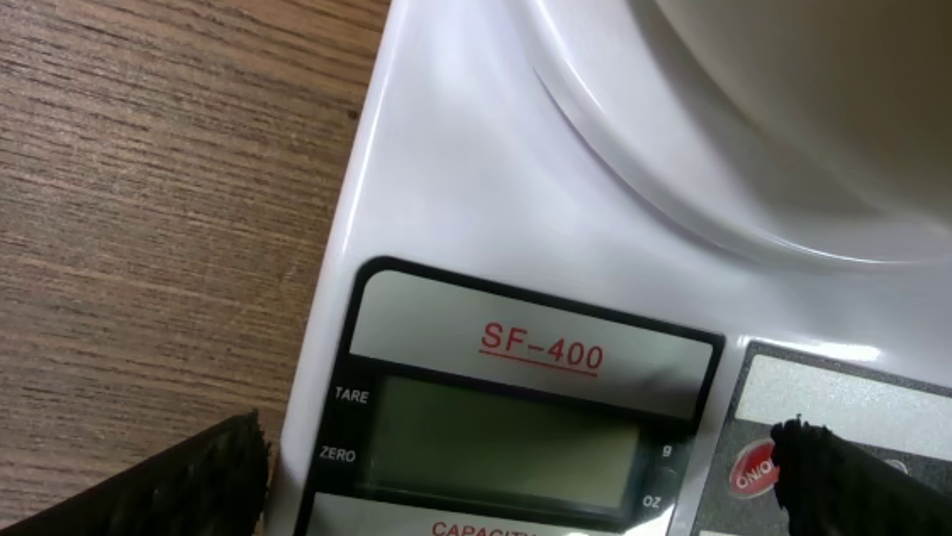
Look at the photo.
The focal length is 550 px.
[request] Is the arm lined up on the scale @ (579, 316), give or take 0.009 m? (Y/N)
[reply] N
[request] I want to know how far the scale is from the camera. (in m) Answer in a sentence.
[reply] The photo places the scale at a depth of 0.098 m.
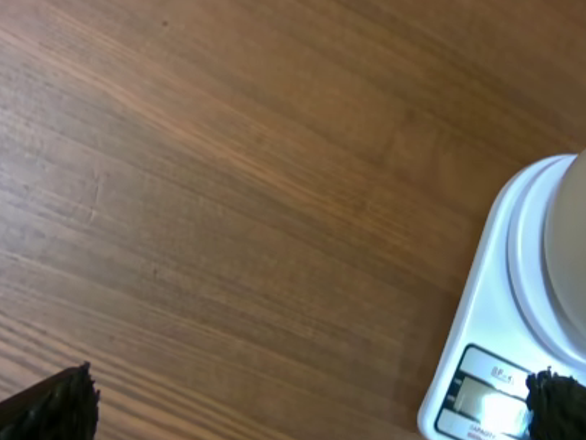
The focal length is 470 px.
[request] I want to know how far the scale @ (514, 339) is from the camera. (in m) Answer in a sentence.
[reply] The photo places the scale at a depth of 0.287 m.
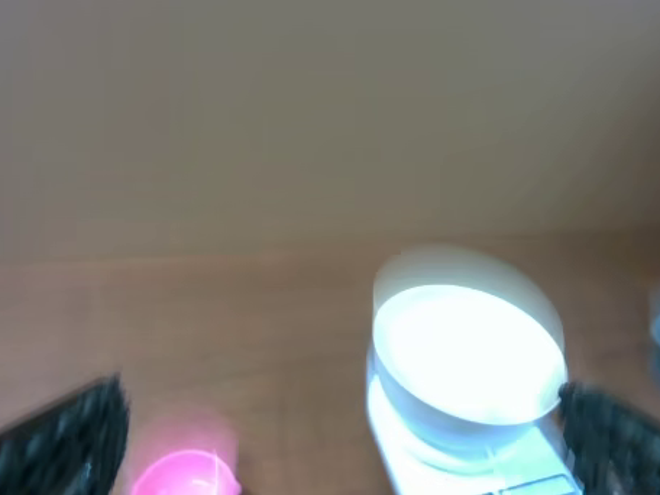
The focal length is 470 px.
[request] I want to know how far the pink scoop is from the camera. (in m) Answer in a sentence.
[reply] The photo places the pink scoop at a depth of 0.372 m.
